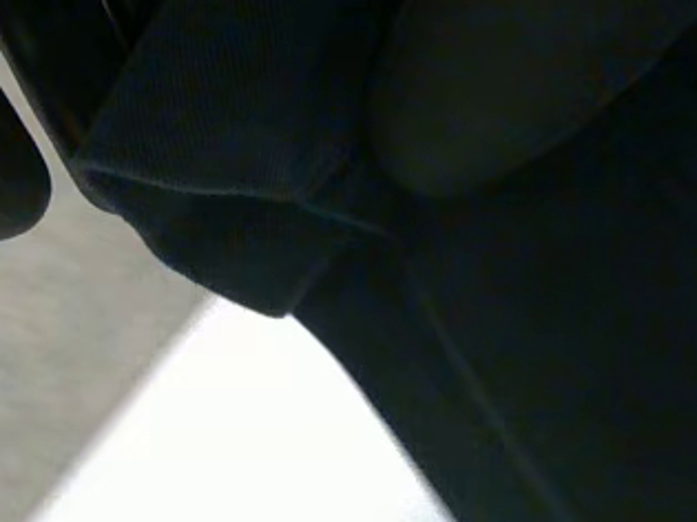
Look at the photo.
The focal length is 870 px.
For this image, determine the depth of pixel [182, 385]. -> 67.5 centimeters
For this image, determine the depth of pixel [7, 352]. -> 65.0 centimeters
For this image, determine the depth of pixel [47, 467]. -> 67.6 centimeters
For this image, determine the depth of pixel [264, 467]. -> 58.5 centimeters
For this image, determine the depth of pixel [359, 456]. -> 55.6 centimeters
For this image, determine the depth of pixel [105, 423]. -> 69.5 centimeters
